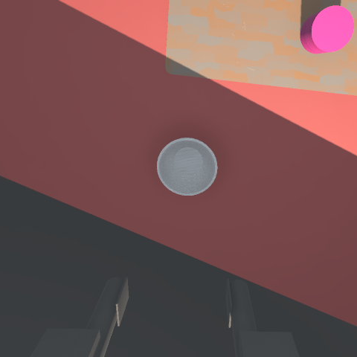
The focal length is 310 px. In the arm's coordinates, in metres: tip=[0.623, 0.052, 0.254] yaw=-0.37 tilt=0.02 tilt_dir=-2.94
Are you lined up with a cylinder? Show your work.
Cylinder: at (327, 30)
Spot straight below the gripper: (196, 148)
Gap right in the image ≈ 0.144 m
Gap up in the image ≈ 0.149 m
Image right, in the arm's axes = (cos(yaw), sin(yaw)) = (cos(-0.37), sin(-0.37)) = (0.932, -0.362)
Image up, in the arm's axes = (-sin(yaw), cos(yaw)) = (0.362, 0.932)
Move = gap right × image right + gap up × image up = 0.144 × (0.932, -0.362) + 0.149 × (0.362, 0.932) = (0.188, 0.087) m
Target = tip + move = (0.623, 0.052) + (0.188, 0.087) = (0.811, 0.139) m
Distance to move = √(0.188² + 0.087²) = 0.207 m
Lined up (within 0.02 m)? 0.207 ≥ 0.02, so no
